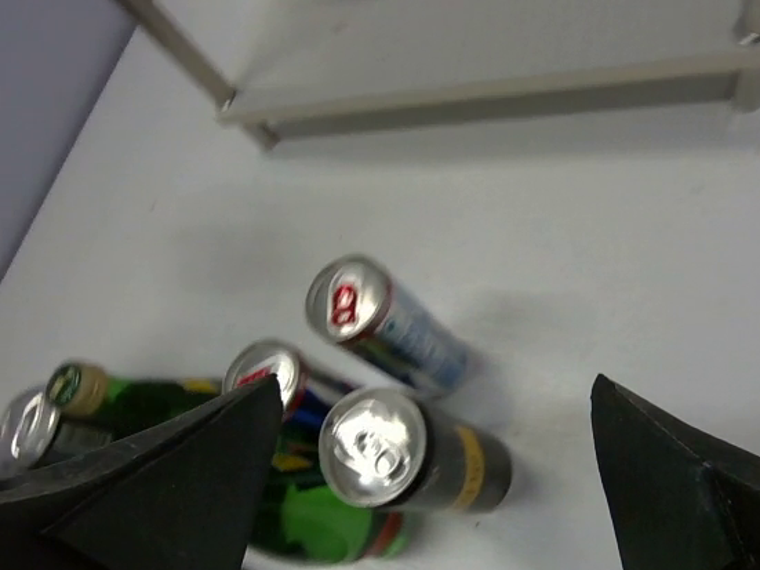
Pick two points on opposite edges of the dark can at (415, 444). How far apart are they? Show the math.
Physical size ≈ 4.8 cm
Opposite edges: (412, 508), (418, 400)
Size in pixels = √((418 - 412)² + (508 - 400)²) = 108 px
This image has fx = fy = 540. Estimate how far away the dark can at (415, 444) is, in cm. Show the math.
Distance from the camera = focal length · physical size / size in pixels = 540 · 4.8 / 108 = 24.0 cm
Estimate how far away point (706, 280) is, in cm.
36.5
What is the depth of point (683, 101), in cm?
42.1
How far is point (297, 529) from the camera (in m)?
0.289
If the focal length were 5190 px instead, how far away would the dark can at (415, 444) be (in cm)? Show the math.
Distance from the camera = focal length · physical size / size in pixels = 5190 · 4.8 / 108 = 230.7 cm
